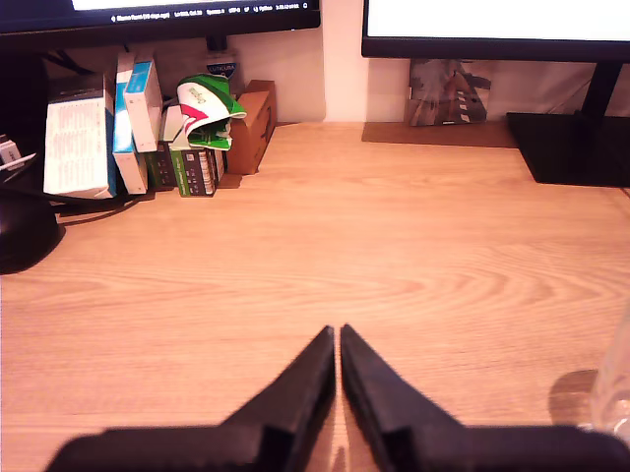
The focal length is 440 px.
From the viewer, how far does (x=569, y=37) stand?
0.40 metres

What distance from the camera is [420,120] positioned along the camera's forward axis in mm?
571

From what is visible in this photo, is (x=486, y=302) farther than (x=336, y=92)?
No

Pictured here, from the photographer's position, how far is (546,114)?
57.4 centimetres

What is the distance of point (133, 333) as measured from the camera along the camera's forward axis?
28.4 cm

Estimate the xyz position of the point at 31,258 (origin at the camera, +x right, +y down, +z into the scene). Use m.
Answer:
(-0.227, 0.010, 0.345)

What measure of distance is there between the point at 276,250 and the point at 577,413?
0.23 meters

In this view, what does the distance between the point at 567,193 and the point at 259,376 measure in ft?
1.12

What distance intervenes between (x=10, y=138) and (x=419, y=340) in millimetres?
462

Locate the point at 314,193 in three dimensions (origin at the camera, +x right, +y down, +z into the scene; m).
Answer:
(-0.011, -0.051, 0.431)

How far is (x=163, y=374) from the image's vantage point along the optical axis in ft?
0.85

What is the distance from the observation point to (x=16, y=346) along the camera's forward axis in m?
0.28

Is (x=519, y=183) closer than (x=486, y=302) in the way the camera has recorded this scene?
No

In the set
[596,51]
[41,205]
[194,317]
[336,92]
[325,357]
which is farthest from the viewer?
[336,92]

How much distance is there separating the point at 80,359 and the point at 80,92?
27.1 cm

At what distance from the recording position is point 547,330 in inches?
11.24

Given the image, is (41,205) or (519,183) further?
(519,183)

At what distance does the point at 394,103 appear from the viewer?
0.56m

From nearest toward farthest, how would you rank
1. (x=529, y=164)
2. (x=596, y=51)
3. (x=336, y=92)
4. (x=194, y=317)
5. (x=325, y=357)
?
(x=325, y=357), (x=194, y=317), (x=596, y=51), (x=529, y=164), (x=336, y=92)

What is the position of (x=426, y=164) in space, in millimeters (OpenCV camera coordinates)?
(108, -87, 479)

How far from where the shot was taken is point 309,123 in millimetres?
578

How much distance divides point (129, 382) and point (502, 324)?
0.23 m

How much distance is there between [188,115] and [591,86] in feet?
1.49
